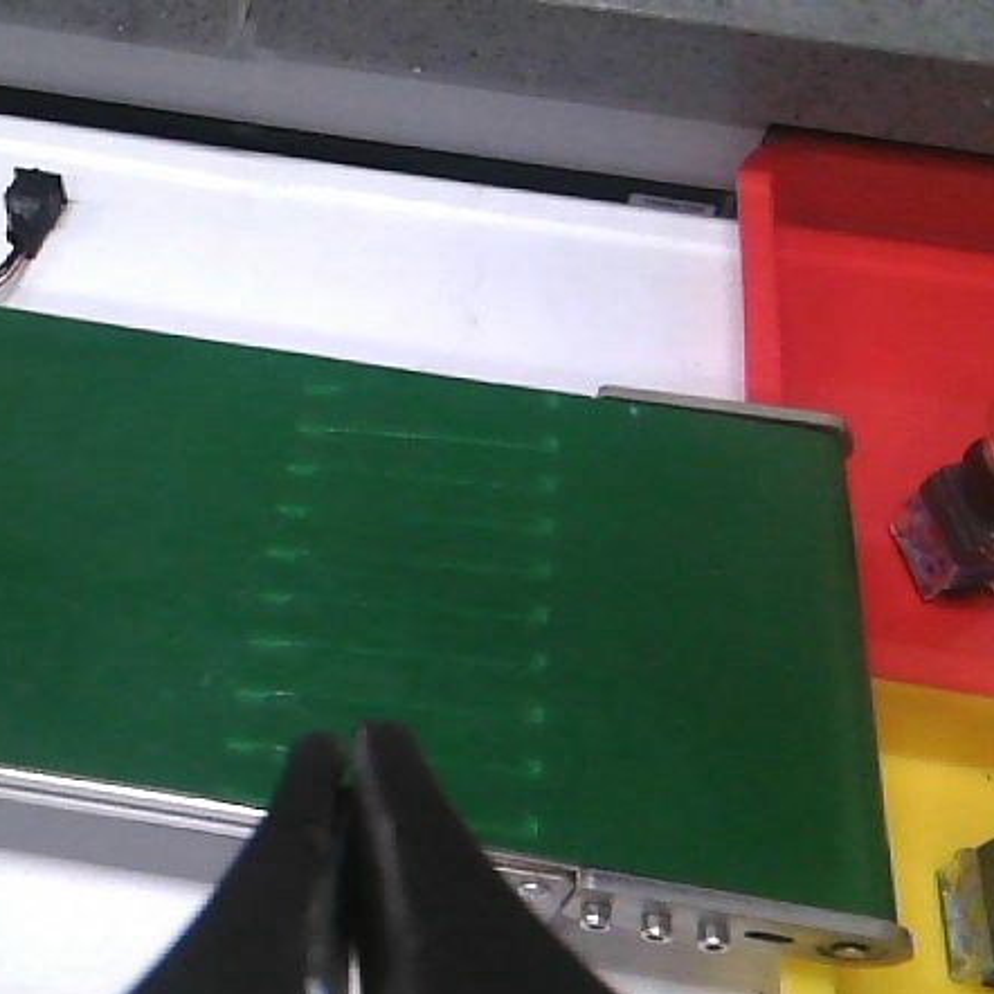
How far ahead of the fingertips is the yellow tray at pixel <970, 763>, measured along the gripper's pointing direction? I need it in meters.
Around 0.208 meters to go.
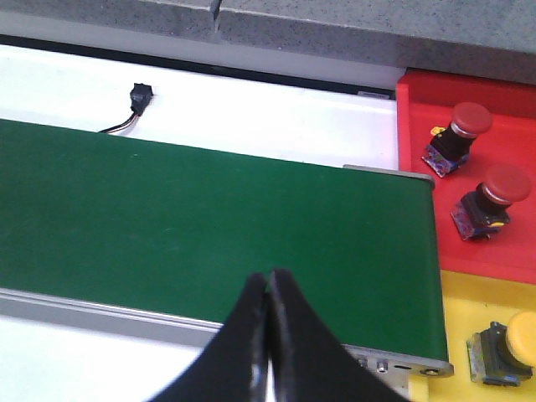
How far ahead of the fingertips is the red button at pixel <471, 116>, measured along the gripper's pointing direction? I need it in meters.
Around 0.291 meters to go.
